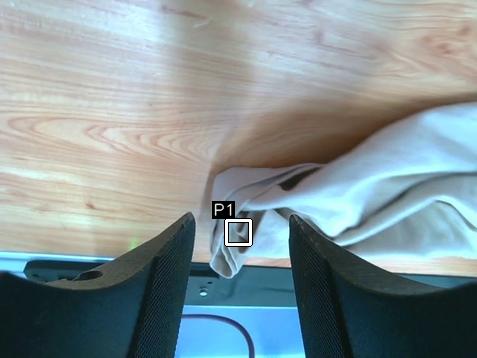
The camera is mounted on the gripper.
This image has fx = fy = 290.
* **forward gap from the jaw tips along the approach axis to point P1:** 0.036 meters.
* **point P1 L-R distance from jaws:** Left by 0.003 meters.
